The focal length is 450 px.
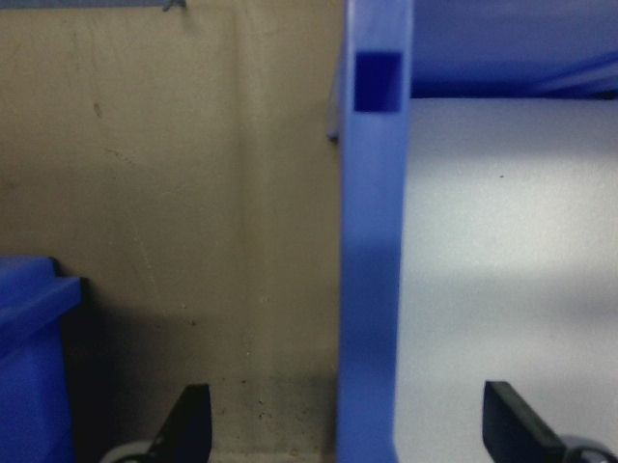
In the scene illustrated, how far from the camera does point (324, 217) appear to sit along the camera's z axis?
219mm

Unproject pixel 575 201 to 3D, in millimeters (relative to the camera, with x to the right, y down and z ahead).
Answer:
(115, -13, 195)

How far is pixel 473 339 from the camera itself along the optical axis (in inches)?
8.20

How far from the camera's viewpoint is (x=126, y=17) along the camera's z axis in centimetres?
20.2

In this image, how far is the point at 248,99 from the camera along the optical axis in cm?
20.9

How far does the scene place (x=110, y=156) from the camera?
0.21 metres

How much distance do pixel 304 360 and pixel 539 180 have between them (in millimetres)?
142

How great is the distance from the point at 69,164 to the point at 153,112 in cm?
4.9

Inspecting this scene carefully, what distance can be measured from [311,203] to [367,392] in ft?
0.44

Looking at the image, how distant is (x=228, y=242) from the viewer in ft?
0.73

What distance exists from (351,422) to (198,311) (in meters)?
0.15

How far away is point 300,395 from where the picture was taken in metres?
0.24

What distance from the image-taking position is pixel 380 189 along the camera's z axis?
8.4 centimetres

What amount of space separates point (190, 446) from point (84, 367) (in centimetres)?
14.5

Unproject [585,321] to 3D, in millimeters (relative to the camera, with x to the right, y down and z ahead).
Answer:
(126, 42, 206)

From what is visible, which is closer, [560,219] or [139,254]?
[560,219]

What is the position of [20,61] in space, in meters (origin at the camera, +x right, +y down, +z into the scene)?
(-0.136, -0.079, 0.206)

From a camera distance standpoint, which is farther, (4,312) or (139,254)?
(139,254)

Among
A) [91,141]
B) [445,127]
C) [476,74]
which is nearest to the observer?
[476,74]

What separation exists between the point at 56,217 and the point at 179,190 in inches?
2.48

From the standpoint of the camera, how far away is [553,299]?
0.20m

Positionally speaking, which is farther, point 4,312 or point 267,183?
point 267,183

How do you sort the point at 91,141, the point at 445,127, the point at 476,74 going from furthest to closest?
the point at 91,141 > the point at 445,127 > the point at 476,74
